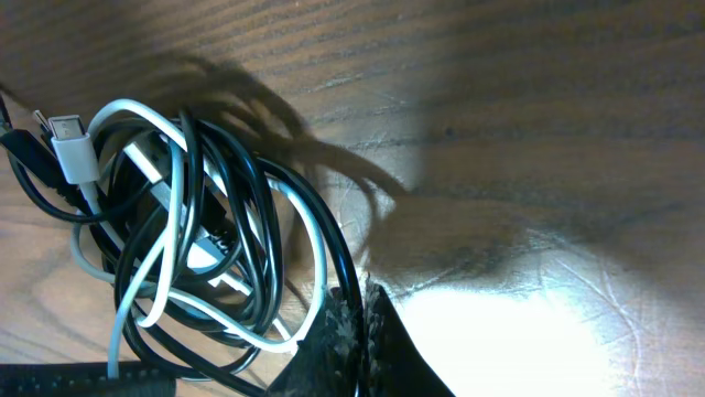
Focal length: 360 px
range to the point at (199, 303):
12 cm
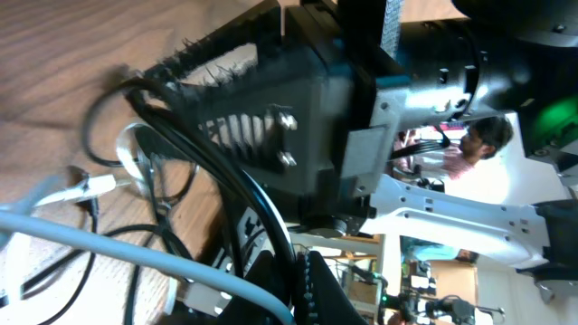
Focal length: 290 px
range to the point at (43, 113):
20 cm
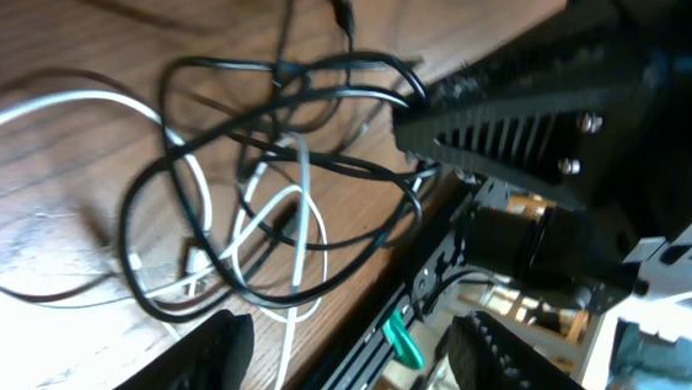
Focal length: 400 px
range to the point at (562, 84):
12 cm
